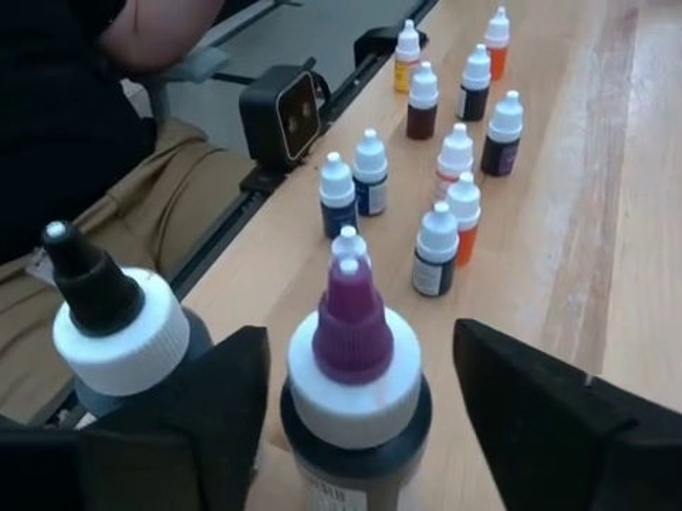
How much further from the camera does the surface at (446,402) appear to be than the black-tipped bottle at pixel (120,330)? -> Something like 8.7cm.
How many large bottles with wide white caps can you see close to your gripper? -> There are two large bottles with wide white caps.
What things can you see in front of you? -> I can see large and small bottles, a wooden table, a black boxy device at the table's edge, and a seated person.
Looking at this photo, what's the depth of the surface at (536,195)? -> I'd say 26.7cm.
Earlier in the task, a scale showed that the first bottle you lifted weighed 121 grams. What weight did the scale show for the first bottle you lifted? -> 121 grams
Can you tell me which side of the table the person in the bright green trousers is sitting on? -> The person is on the left side of the table, but their trousers are tan, not bright green.
